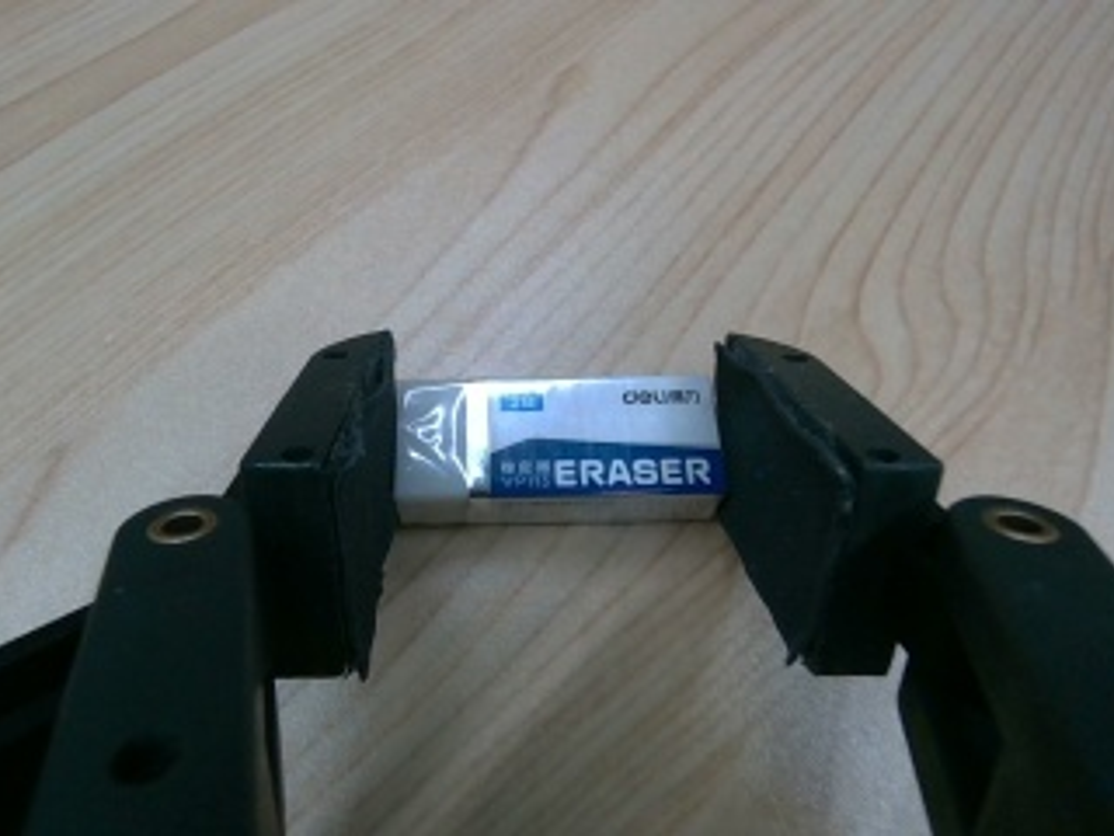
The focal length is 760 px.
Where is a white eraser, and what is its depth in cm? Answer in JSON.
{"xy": [520, 451], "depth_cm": 9.3}
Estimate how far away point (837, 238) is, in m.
0.13
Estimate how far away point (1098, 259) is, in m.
0.13
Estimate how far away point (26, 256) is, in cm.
12.6
